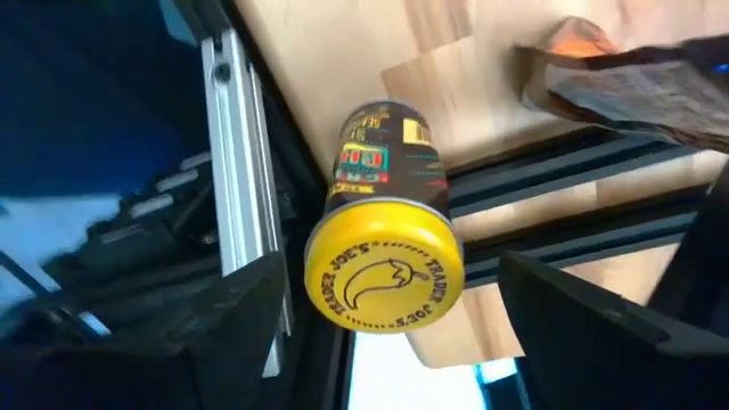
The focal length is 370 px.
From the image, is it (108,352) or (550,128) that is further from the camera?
(550,128)

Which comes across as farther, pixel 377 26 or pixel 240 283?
pixel 377 26

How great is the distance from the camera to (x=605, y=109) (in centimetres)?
12.9

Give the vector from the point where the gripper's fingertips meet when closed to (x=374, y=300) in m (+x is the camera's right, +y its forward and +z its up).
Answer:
(-0.008, 0.004, -0.011)

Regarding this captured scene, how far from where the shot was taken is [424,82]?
182mm

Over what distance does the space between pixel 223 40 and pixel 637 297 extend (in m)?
0.291

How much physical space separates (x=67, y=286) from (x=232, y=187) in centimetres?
21.3

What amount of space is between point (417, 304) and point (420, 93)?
0.112 m

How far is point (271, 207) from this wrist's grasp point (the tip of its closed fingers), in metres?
0.076

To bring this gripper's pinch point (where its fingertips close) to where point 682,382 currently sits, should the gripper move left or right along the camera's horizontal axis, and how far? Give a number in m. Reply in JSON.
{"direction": "right", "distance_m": 0.037}

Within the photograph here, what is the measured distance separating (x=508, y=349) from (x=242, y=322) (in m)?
0.270

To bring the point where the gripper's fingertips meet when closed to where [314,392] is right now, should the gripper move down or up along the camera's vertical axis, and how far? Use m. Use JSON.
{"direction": "down", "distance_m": 0.048}

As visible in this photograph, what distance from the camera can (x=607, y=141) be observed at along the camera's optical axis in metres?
0.173

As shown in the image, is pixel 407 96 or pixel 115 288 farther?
pixel 115 288

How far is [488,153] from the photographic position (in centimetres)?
19.9

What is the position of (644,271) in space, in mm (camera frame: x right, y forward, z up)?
(175, 230, -42)

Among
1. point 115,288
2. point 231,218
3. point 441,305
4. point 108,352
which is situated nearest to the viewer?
point 108,352

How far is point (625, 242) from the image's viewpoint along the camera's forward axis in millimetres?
199

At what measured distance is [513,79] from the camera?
0.581ft

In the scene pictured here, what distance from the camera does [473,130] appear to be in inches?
7.61

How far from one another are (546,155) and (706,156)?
85mm

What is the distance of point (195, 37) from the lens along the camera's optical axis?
6.92 inches

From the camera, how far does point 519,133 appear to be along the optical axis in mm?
192

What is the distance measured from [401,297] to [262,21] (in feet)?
0.463

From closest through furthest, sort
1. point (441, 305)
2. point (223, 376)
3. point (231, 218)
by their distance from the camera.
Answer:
point (223, 376)
point (441, 305)
point (231, 218)

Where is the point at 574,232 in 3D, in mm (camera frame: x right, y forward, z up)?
(117, 205, -16)

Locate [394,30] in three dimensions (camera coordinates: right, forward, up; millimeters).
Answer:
(14, 169, 80)
